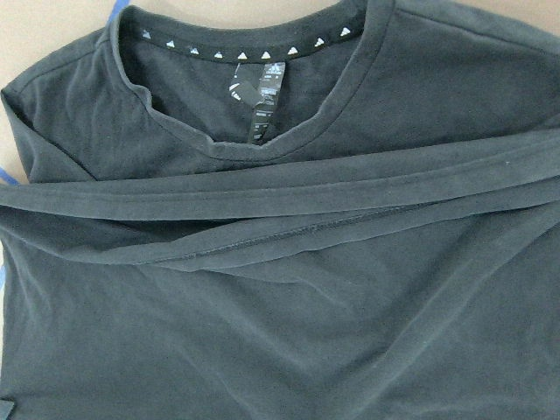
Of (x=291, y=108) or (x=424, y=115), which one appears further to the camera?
(x=291, y=108)

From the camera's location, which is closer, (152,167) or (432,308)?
(432,308)

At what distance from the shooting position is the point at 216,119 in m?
0.307

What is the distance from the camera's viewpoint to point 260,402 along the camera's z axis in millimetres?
291

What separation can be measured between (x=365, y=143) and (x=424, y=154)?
0.042m

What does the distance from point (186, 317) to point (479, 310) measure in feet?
0.679

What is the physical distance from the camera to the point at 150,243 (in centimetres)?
29.6

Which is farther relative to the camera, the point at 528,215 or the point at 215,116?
the point at 215,116

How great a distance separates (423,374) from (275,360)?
10.2cm

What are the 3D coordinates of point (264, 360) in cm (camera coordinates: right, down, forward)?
(-1.2, 11.0, 29.3)

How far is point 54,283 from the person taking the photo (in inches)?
13.21

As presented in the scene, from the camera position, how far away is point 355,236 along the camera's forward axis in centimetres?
26.7

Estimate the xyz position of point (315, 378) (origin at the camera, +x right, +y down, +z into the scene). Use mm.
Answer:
(24, 119, 284)

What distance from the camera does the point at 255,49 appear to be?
0.283 meters

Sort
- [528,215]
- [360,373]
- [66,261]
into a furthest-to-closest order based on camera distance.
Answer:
[66,261], [360,373], [528,215]

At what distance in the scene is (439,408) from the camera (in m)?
0.268

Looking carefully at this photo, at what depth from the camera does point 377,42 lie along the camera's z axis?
26.0 cm

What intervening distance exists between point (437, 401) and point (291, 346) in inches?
4.05

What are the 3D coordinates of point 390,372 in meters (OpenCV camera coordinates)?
(0.073, 0.109, 0.269)

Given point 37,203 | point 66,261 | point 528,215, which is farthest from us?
point 66,261

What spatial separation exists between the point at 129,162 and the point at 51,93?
8.9cm

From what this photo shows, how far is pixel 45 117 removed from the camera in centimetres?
32.8

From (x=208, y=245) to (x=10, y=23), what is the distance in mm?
260
